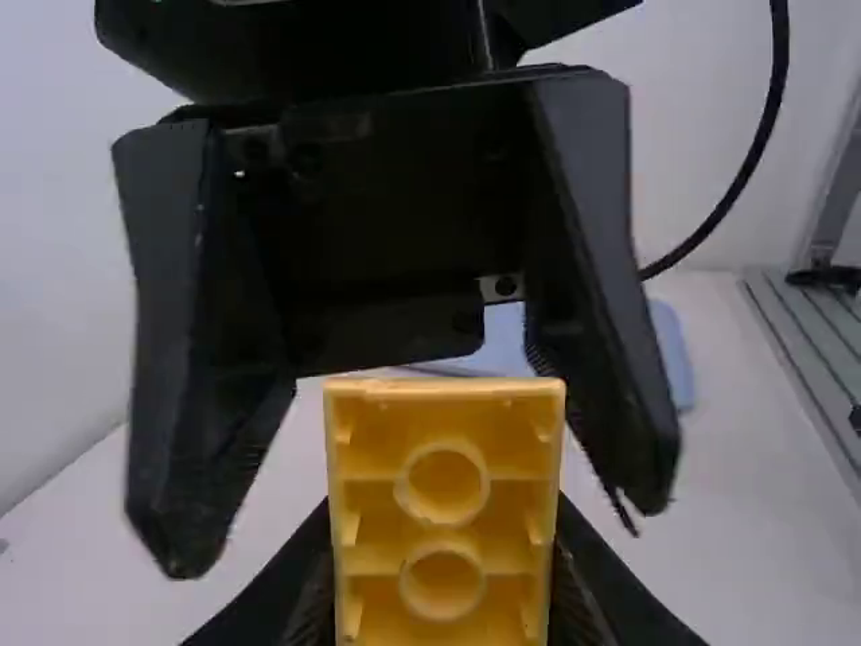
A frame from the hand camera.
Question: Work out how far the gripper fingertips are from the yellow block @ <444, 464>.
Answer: ~2.8 centimeters

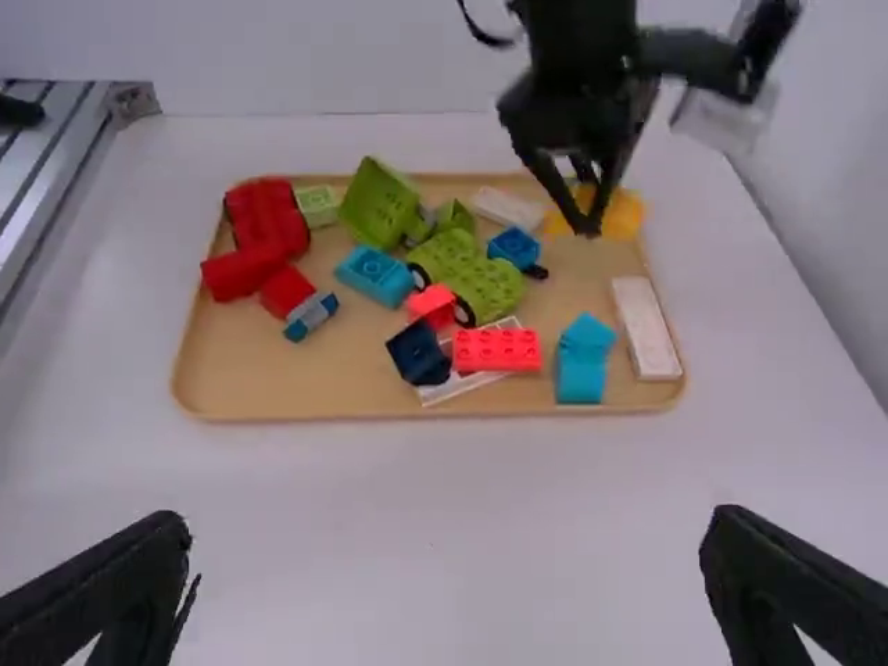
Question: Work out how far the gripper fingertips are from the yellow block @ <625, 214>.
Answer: ~30.6 centimeters

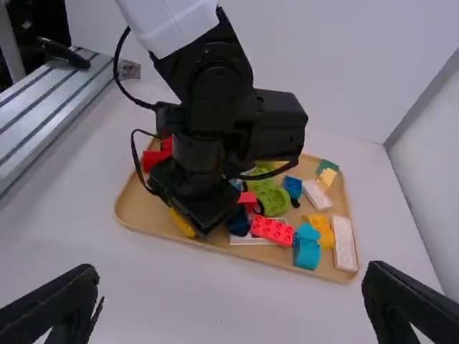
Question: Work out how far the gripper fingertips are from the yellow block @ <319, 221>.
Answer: ~39.2 centimeters

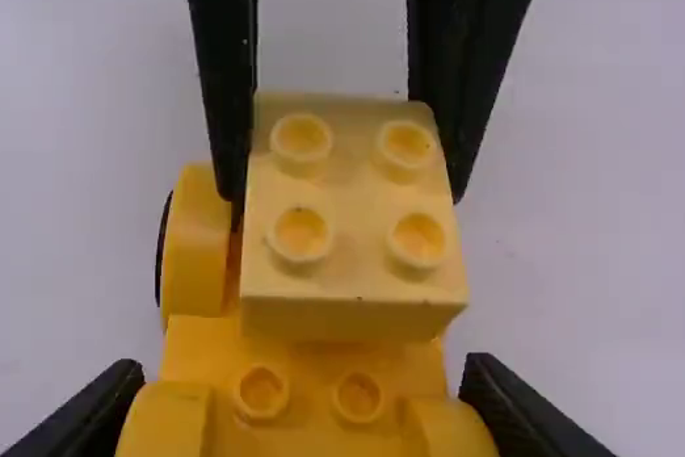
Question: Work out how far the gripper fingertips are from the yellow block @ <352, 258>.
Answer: ~3.4 centimeters

